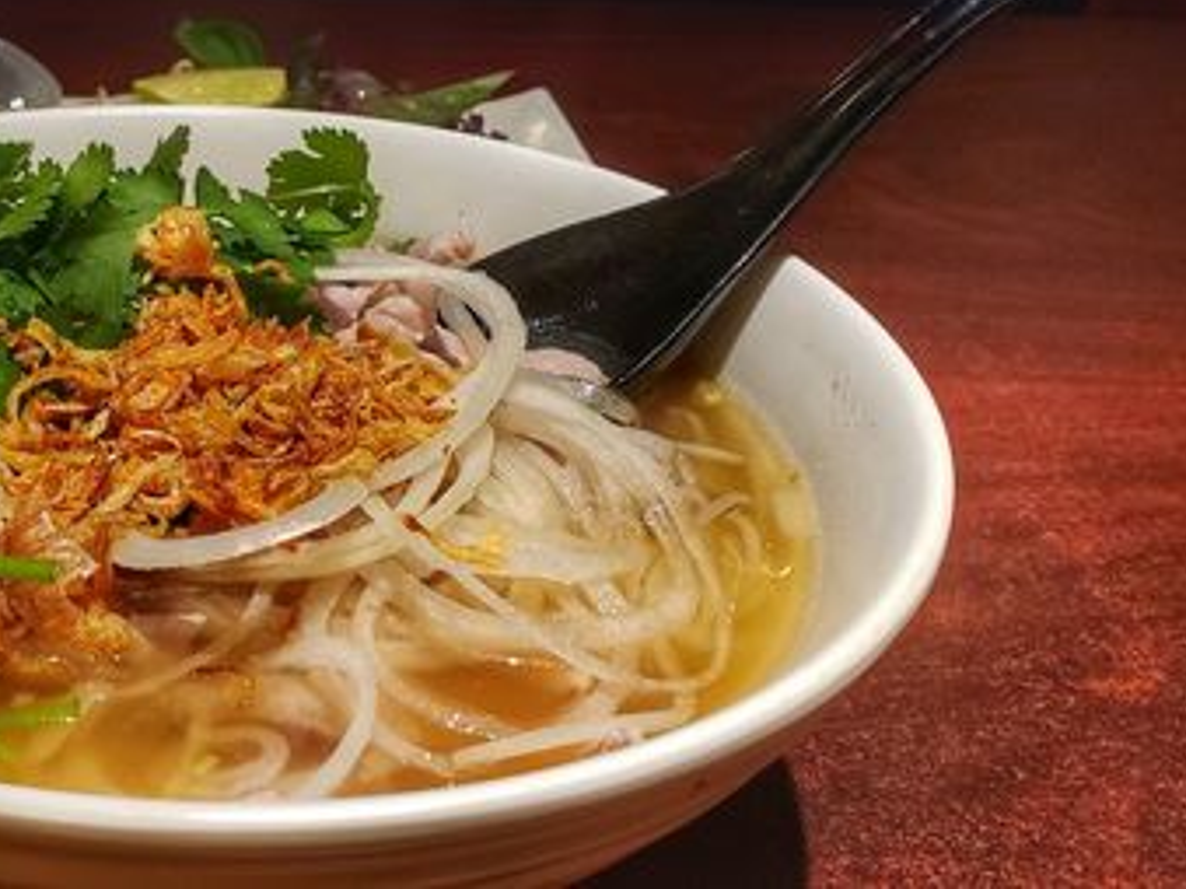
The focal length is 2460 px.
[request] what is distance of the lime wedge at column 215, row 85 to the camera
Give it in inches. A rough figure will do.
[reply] 20 in
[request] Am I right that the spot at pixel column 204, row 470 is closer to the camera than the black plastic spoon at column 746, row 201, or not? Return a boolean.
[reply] True
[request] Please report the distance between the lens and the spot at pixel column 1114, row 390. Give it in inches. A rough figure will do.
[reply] 17 in
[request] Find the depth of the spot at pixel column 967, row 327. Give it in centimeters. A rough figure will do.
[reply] 47 cm
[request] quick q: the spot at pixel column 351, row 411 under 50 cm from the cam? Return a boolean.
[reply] True
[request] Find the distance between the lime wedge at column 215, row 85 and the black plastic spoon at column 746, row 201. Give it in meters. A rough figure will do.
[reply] 0.16 m
